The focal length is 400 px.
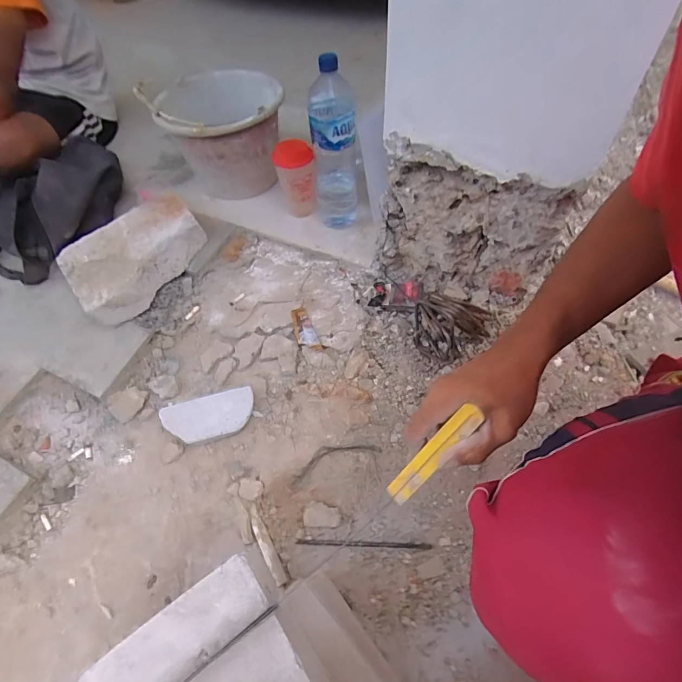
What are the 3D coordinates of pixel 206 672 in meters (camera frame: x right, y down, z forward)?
(-0.121, 0.298, 0.358)

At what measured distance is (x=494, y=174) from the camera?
551 millimetres

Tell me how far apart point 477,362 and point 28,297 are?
0.899m

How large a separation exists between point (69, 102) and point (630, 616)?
1.390m

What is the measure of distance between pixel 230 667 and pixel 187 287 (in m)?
0.655

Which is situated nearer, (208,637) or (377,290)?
(208,637)

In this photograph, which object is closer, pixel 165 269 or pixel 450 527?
pixel 450 527

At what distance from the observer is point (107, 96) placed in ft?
3.413

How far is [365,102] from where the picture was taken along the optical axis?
4.222 ft

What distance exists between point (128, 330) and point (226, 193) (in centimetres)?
38.4

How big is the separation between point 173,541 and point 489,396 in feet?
1.791

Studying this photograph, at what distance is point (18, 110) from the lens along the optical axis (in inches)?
30.95

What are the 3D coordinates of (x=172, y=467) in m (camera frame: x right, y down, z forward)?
(-0.282, 0.211, 0.666)

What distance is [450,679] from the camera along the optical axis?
0.516 m

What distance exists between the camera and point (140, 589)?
0.595m

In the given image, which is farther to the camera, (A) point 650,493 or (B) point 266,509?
(B) point 266,509

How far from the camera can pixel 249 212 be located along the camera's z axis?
0.975 metres

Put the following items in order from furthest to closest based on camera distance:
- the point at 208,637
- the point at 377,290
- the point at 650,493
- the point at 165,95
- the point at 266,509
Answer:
the point at 165,95 > the point at 377,290 > the point at 266,509 > the point at 208,637 > the point at 650,493

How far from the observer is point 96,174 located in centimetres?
85.3

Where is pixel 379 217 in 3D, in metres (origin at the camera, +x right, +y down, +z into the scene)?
(0.080, -0.259, 0.835)

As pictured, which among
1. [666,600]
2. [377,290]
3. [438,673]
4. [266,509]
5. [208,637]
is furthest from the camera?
[377,290]

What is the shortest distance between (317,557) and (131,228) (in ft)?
2.255

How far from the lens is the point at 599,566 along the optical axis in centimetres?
20.1
